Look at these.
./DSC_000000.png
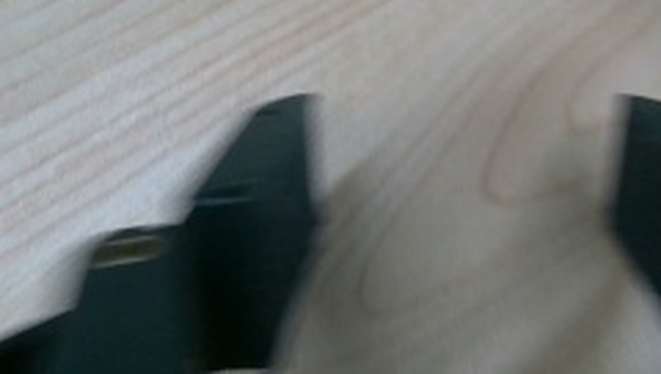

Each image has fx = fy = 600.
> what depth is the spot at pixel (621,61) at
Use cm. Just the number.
11
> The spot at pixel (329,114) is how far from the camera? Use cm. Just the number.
12
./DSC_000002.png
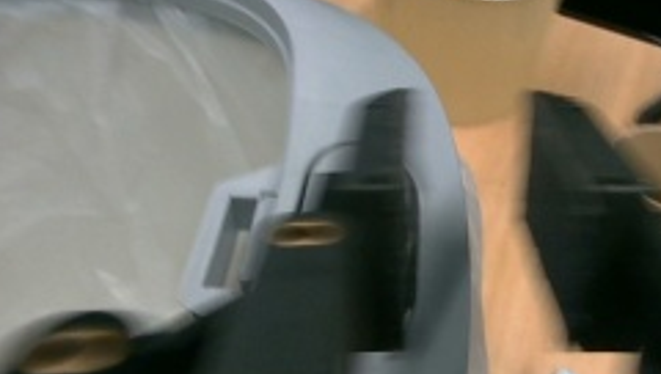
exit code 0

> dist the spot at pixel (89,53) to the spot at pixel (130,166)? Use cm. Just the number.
4
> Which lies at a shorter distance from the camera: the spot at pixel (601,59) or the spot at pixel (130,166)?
spot at pixel (130,166)
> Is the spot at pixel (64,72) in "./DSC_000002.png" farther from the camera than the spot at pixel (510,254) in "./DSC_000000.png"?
Yes.
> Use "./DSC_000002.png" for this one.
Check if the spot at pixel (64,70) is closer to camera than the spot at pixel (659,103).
Yes.
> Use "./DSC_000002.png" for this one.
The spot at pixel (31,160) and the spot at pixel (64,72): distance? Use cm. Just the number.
4
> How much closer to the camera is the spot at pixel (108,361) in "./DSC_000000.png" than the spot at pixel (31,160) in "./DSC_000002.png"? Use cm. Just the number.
17
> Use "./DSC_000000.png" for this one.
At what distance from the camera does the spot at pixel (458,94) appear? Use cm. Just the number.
11
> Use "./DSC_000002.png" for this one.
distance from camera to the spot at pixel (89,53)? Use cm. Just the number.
19
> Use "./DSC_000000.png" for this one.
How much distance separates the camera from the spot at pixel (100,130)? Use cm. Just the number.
12
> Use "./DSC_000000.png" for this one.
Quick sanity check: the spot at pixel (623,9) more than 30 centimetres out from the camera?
No.
